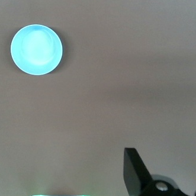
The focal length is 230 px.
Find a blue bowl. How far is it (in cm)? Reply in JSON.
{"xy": [37, 50], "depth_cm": 57.8}
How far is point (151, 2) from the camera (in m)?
0.557
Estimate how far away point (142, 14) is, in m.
0.564
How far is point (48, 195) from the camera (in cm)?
70.1
